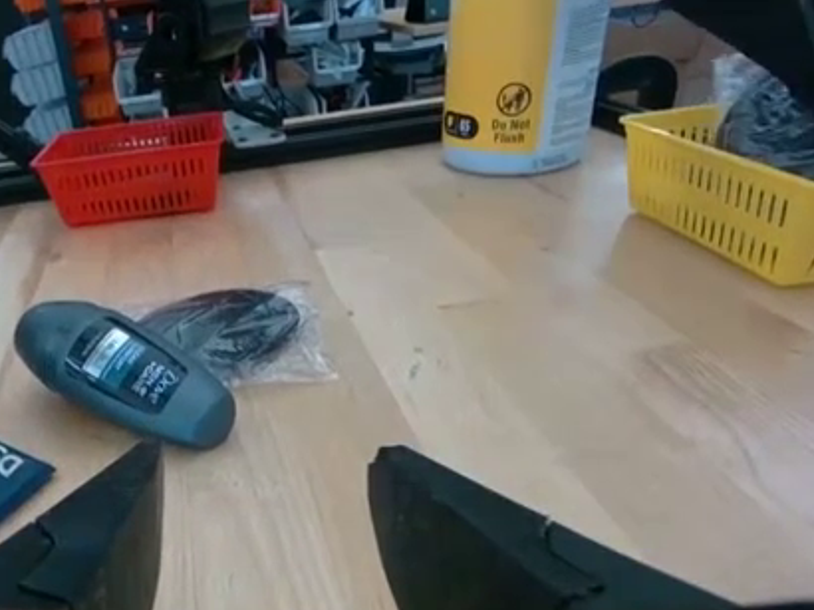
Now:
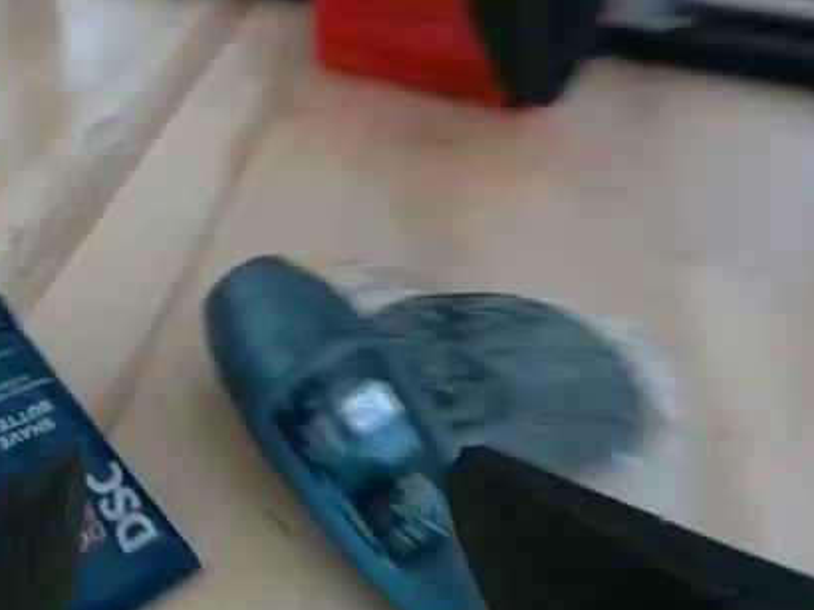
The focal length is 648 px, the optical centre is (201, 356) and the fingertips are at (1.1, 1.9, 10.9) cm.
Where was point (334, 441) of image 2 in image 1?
[101, 364]
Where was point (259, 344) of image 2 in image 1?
[44, 339]
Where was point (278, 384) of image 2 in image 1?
[61, 352]
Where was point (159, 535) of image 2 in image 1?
[24, 461]
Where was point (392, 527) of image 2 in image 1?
[148, 393]
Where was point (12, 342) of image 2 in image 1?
out of view
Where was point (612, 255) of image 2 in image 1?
[269, 256]
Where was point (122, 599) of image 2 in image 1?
[11, 496]
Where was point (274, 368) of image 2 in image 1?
[55, 344]
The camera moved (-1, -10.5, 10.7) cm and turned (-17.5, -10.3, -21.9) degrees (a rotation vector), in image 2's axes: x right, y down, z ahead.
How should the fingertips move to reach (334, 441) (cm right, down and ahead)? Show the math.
Same point in image 1: (101, 364)
Lens distortion: small
Corrected for the turn = (101, 364) rotated by (17.5, 10.3, 21.9) degrees = (258, 148)
Disparity in y = 148 - 441 = -293 px
Pixels from centre = 148 - 356 = -208 px
Depth = (focal length * move down - pixels from centre * move ahead) / disparity = (648 * (-10.5) - (-208) * 10.7) / (-293) = (-6804 - (-2225.6)) / (-293) = -4578.4 / (-293) = 15.6 cm
Right of the camera = (x - centre x) * depth / focal length = (334 - 201) * 15.6 / 648 = 3.2 cm
Down from the camera = (y - centre y) * depth / focal length = (441 - 356) * 15.6 / 648 = 2.0 cm
From the fingertips = (right, down, depth) - fingertips = (3.2, 2.0, 15.6) - (1.1, 1.9, 10.9) = (2.1, 0.1, 4.7) cm
Between the fingers? no
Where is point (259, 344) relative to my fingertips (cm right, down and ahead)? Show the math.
Same point in image 1: (44, 339)
Lens distortion: small
Corrected for the turn = (44, 339) rotated by (17.5, 10.3, 21.9) degrees = (212, 101)
Disparity in y = 101 - 344 = -243 px
Pixels from centre = 101 - 356 = -255 px
Depth = (focal length * move down - pixels from centre * move ahead) / disparity = (648 * (-10.5) - (-255) * 10.7) / (-243) = (-6804 - (-2728.5)) / (-243) = -4075.5 / (-243) = 16.8 cm
Right of the camera = (x - centre x) * depth / focal length = (259 - 201) * 16.8 / 648 = 1.5 cm
Down from the camera = (y - centre y) * depth / focal length = (344 - 356) * 16.8 / 648 = -0.3 cm
From the fingertips = (right, down, depth) - fingertips = (1.5, -0.3, 16.8) - (1.1, 1.9, 10.9) = (0.4, -2.2, 5.9) cm
Between the fingers? no
